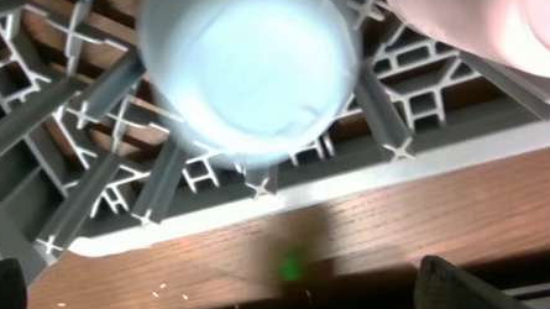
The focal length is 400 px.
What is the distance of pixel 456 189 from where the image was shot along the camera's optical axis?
0.272m

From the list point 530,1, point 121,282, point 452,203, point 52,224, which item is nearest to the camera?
point 530,1

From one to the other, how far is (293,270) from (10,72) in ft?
0.783

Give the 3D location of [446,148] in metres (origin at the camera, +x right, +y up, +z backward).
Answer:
(0.090, 0.003, -0.224)

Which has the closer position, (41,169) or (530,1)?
(530,1)

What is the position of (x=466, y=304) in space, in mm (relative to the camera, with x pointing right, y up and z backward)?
(35, -28, -79)

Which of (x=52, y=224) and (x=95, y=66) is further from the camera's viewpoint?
(x=95, y=66)

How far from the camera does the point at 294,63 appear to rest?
0.447 ft

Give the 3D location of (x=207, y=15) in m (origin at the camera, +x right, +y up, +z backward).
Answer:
(-0.023, 0.047, -0.133)

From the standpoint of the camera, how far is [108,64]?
22.5 cm

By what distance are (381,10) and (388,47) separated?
0.019 metres

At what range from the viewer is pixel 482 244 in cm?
29.4

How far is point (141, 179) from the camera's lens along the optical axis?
26.4 cm

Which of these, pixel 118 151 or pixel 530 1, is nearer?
pixel 530 1

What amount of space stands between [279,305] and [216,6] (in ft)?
0.872

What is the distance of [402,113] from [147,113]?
0.144 meters

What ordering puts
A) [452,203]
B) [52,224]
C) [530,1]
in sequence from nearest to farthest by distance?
[530,1], [52,224], [452,203]

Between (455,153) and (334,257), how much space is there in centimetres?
12.1

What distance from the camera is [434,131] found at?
0.758 ft

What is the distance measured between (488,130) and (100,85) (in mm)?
193

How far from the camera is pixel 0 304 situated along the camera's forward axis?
0.073 meters

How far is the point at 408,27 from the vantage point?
0.681ft

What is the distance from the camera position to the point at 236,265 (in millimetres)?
310
